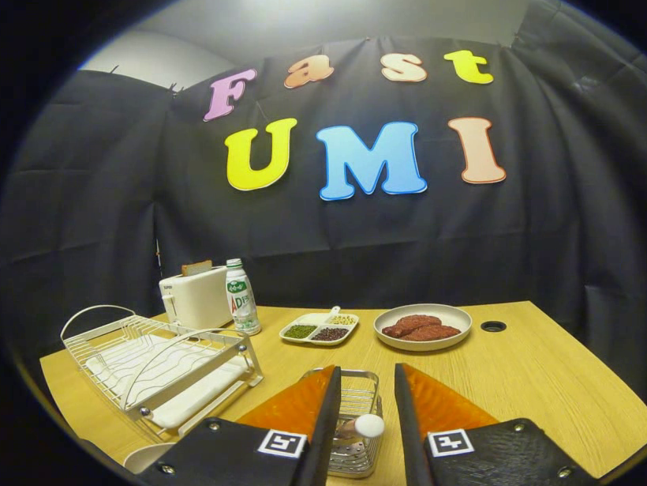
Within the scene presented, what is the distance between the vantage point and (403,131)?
2.549ft

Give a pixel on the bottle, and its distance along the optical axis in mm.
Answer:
(241, 297), 554 mm

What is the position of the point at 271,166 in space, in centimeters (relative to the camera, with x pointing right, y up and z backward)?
(-19.9, 31.8, -89.3)

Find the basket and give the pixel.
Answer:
(359, 399)

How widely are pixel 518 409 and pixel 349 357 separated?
299 millimetres

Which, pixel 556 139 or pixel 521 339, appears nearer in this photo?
pixel 521 339

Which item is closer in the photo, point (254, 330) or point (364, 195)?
point (254, 330)

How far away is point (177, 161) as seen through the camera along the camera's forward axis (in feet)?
3.320

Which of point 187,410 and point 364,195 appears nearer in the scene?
point 187,410

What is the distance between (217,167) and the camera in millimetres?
951

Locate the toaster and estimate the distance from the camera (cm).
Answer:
(197,297), 54.9 cm

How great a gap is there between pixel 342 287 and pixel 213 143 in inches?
34.11

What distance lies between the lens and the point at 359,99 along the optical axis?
0.815 meters

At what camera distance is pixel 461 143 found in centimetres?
72.5

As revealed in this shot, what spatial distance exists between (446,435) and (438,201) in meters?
0.802

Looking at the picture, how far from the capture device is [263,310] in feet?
2.438

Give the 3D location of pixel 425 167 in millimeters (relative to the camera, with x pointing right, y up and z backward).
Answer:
(317, 290, -760)

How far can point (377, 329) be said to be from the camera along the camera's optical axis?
1.580ft

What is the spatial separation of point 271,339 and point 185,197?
81.7 cm

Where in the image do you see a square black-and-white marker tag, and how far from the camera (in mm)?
(282, 443), 57 mm

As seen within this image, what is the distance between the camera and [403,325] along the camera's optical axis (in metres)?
0.486
